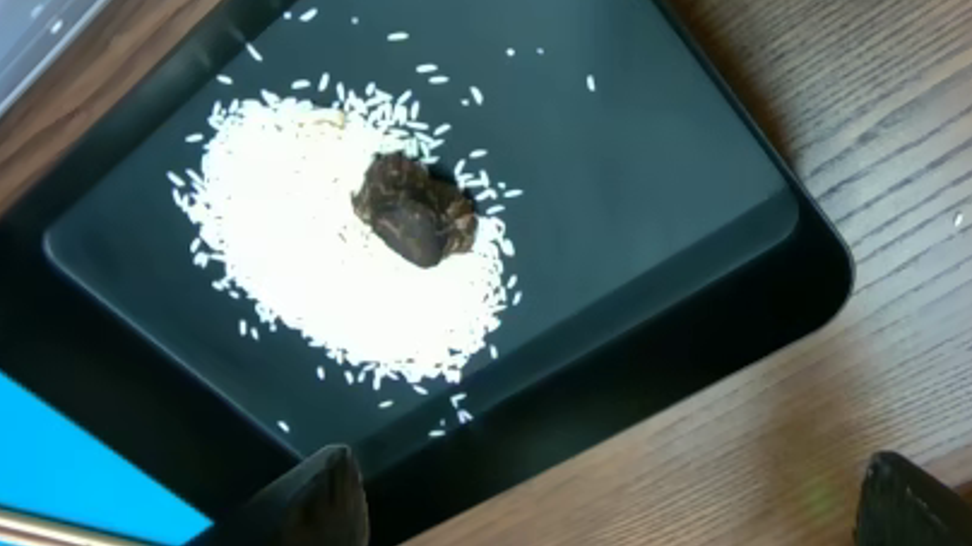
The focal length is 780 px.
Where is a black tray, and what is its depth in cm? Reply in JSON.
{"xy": [638, 63], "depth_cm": 25.2}
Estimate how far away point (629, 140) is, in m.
0.27
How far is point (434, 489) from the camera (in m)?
0.33
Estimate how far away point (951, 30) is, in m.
0.24
